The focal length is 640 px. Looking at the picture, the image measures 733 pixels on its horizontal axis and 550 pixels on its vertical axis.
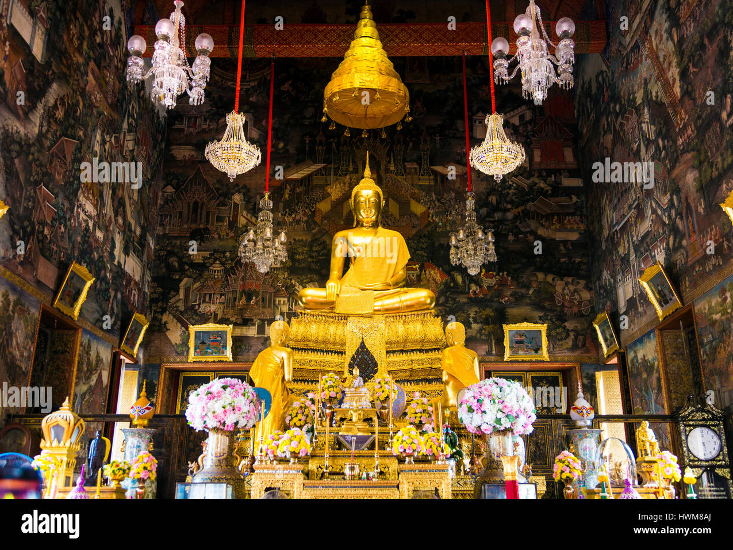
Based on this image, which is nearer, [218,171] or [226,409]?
[226,409]

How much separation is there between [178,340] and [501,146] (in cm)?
587

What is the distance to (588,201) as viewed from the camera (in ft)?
34.4

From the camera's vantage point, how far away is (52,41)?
6897mm

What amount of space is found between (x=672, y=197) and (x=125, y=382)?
807 cm

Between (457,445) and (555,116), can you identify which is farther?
(555,116)

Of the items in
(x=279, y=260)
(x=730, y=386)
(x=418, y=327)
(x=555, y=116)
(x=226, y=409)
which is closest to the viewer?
(x=226, y=409)

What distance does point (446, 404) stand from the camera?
6887mm

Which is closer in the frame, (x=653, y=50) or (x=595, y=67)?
(x=653, y=50)

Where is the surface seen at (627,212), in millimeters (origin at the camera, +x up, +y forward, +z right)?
(867, 8939, 3629)

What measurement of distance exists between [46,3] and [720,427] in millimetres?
7881

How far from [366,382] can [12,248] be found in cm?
384

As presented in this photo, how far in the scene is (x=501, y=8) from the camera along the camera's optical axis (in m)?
10.9

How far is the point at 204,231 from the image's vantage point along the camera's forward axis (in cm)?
1061

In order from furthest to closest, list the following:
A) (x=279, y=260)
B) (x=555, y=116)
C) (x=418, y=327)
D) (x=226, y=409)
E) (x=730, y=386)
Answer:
1. (x=555, y=116)
2. (x=279, y=260)
3. (x=418, y=327)
4. (x=730, y=386)
5. (x=226, y=409)

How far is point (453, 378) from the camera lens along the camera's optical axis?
695 centimetres

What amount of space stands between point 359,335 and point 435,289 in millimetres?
2725

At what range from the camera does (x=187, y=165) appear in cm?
1091

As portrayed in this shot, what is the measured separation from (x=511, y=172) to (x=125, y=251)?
6.31 m

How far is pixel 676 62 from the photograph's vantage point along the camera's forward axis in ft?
24.1

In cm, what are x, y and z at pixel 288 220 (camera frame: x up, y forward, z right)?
(92, 1073, -130)

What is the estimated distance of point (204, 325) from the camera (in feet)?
32.9

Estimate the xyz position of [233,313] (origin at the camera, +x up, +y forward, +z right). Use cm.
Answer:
(-61, 1015, -210)
